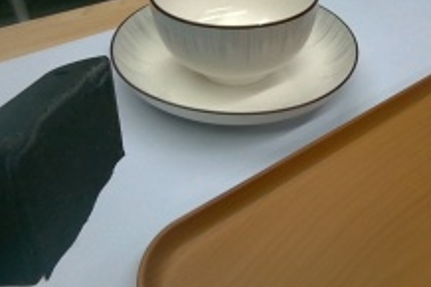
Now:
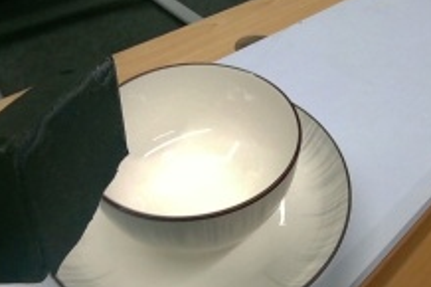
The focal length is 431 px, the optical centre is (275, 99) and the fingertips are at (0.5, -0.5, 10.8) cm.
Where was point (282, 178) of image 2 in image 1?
[301, 15]
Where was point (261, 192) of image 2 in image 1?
[282, 20]
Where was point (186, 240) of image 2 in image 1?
[227, 51]
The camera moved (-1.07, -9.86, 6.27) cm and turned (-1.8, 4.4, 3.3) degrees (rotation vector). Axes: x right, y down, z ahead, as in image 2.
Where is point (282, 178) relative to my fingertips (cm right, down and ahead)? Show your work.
Same point in image 1: (301, 15)
Lens distortion: small
Without the rotation = (301, 15) rotated by (1.8, -4.4, -3.3) degrees = (263, 1)
Disparity in y = 1 − 178 = -177 px
Pixels from centre = 1 − 99 = -98 px
Depth = (focal length × move down − pixels from centre × move ahead) ÷ disparity = (431 × (-9.86) − (-98) × 6.27) ÷ (-177) = (-4249.66 − (-614.46)) ÷ (-177) = -3635.2 ÷ (-177) = 20.5 cm
Right of the camera = (x − centre x) × depth ÷ focal length = (282 − 275) × 20.5 ÷ 431 = 0.3 cm
Down from the camera = (y − centre y) × depth ÷ focal length = (178 − 99) × 20.5 ÷ 431 = 3.8 cm
Offset = (right, down, depth) − fingertips = (0.3, 3.8, 20.5) − (0.5, -0.5, 10.8) = (-0.2, 4.3, 9.7) cm
Is that point where the fingertips would close? no
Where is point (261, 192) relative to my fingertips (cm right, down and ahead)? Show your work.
Same point in image 1: (282, 20)
Lens distortion: small
Without the rotation = (282, 20) rotated by (1.8, -4.4, -3.3) degrees = (244, 6)
Disparity in y = 6 − 192 = -186 px
Pixels from centre = 6 − 99 = -93 px
Depth = (focal length × move down − pixels from centre × move ahead) ÷ disparity = (431 × (-9.86) − (-93) × 6.27) ÷ (-186) = (-4249.66 − (-583.11)) ÷ (-186) = -3666.55 ÷ (-186) = 19.7 cm
Right of the camera = (x − centre x) × depth ÷ focal length = (261 − 275) × 19.7 ÷ 431 = -0.6 cm
Down from the camera = (y − centre y) × depth ÷ focal length = (192 − 99) × 19.7 ÷ 431 = 4.3 cm
Offset = (right, down, depth) − fingertips = (-0.6, 4.3, 19.7) − (0.5, -0.5, 10.8) = (-1.1, 4.8, 8.9) cm
Is that point where the fingertips would close? no
